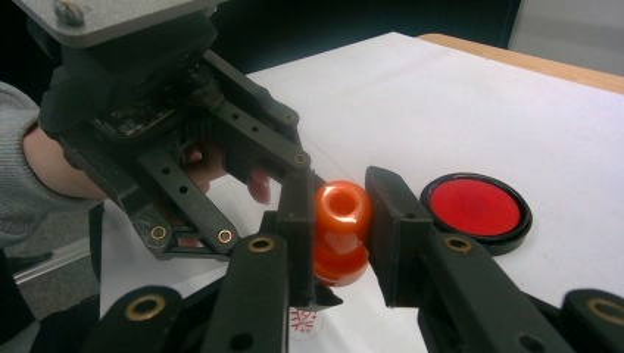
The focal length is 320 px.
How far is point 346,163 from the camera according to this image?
0.287 meters

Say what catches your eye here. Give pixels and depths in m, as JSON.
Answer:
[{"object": "orange stamp", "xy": [340, 221], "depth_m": 0.091}]

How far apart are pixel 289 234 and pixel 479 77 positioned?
1.334ft

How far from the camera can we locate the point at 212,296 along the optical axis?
0.067m

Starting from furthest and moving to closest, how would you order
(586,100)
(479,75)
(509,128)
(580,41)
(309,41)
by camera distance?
(580,41)
(309,41)
(479,75)
(586,100)
(509,128)

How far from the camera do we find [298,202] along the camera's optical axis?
83mm

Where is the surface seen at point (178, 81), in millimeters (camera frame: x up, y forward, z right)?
(43, 144, -60)

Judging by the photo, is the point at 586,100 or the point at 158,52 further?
the point at 586,100

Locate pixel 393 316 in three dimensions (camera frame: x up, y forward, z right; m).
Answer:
(-0.076, 0.173, 0.045)

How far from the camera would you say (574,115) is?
0.995 ft

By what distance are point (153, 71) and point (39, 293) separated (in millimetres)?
1381

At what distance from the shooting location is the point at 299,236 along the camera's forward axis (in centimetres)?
7.5

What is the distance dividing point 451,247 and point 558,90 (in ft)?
1.254

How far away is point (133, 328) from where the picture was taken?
0.052 m

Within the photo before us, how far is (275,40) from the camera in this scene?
24.76 inches

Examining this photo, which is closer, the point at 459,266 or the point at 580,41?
the point at 459,266

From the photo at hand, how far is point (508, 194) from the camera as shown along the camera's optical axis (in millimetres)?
217
